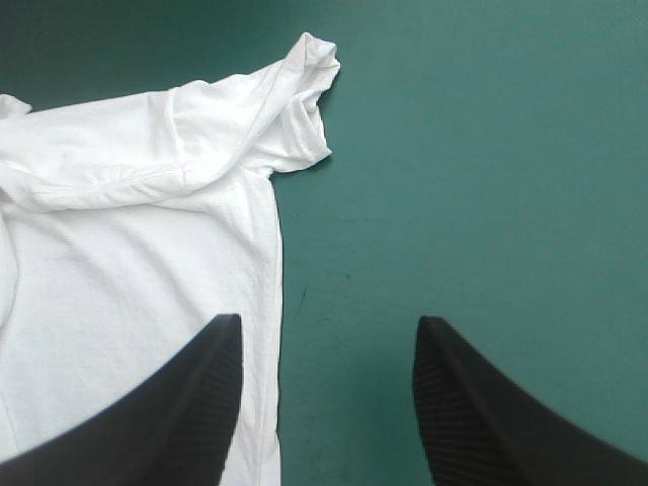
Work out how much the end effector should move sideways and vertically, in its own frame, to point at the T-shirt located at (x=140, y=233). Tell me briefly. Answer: Move 0.153 m left and 0.084 m down.
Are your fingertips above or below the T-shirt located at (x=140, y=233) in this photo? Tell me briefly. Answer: The fingertips appear below the T-shirt located at (x=140, y=233) in the photo.
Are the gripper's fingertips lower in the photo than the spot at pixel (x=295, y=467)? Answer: No.
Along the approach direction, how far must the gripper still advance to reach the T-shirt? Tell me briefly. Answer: Close to 0.279 m.
